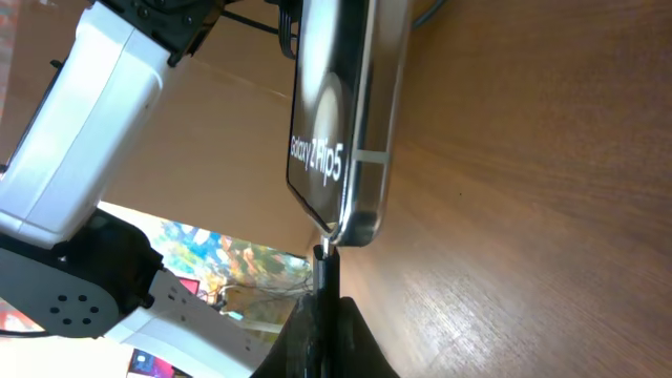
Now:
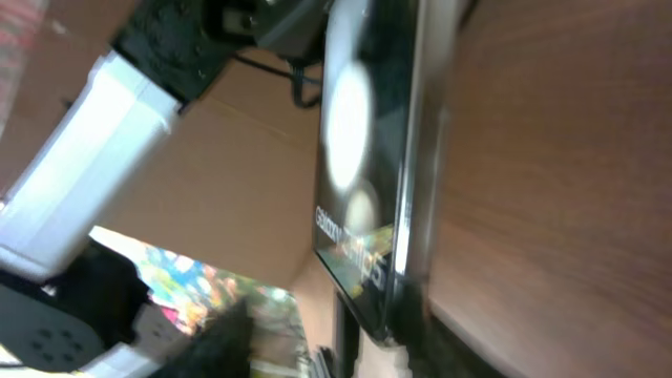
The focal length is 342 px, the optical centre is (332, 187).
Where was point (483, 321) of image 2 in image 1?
[500, 274]
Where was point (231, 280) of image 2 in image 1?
[247, 250]
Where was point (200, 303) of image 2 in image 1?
[219, 273]
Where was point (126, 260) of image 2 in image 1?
[135, 229]
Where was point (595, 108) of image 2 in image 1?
[625, 37]
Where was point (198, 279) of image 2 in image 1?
[216, 251]
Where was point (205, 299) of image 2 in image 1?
[223, 269]
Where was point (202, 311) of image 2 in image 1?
[221, 280]
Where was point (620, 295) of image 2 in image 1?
[649, 238]
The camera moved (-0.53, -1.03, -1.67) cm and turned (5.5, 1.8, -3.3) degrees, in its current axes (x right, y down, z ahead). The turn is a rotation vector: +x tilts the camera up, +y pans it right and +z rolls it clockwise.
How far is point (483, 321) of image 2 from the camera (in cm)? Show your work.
Same point in image 1: (500, 274)
Lens distortion: small
With the camera's turn undone = (500, 274) rotated by (-5.5, -1.8, 3.3) degrees = (486, 318)
Disparity in x = 486 - 483 = 3 px, too small to triangulate
Estimated depth ≈ 35.6 cm
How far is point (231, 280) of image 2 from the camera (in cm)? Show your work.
Same point in image 1: (247, 250)
Lens distortion: small
With the camera's turn undone = (247, 250) rotated by (-5.5, -1.8, 3.3) degrees = (229, 280)
Disparity in x = 229 - 231 = -2 px, too small to triangulate
Estimated depth ≈ 239.4 cm
